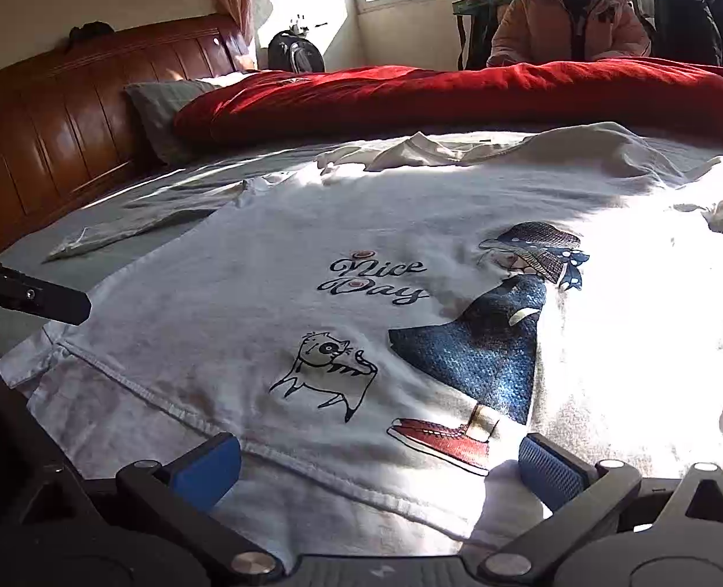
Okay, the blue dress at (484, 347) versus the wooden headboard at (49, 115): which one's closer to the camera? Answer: The blue dress.
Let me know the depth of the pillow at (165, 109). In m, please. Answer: About 1.22 m.
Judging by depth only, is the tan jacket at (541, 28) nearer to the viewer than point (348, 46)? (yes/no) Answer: Yes.
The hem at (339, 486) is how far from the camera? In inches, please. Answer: About 5 in.
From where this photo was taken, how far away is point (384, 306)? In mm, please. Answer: About 217 mm.
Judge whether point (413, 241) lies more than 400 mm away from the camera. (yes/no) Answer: No.
